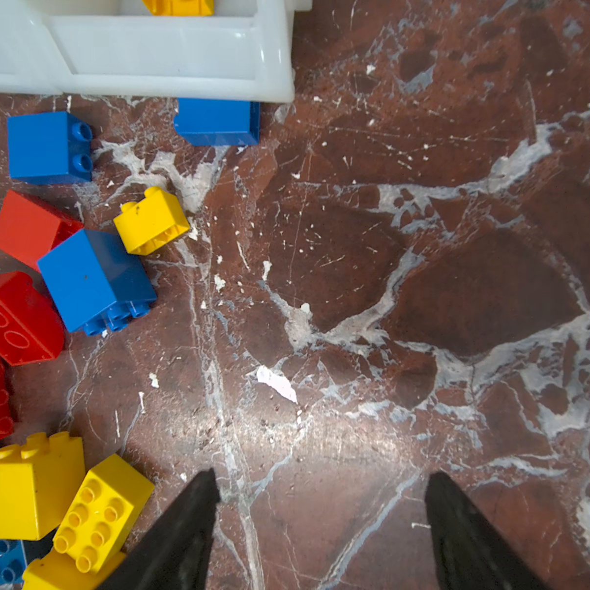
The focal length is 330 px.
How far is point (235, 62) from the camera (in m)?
0.142
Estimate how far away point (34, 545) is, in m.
0.201
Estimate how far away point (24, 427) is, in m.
0.213
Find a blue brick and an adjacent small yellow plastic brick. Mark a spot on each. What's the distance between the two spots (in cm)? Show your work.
Blue brick: at (49, 138), depth ≈ 18.3 cm
Adjacent small yellow plastic brick: at (114, 492), depth ≈ 18.1 cm
Offset in the image plane ≈ 18.5 cm
Depth offset = 18.3 - 18.1 = 0.2 cm
Straight-line distance = √(offset in the image plane² + depth offset²) = √(18.5² + 0.2²) = 18.5 cm
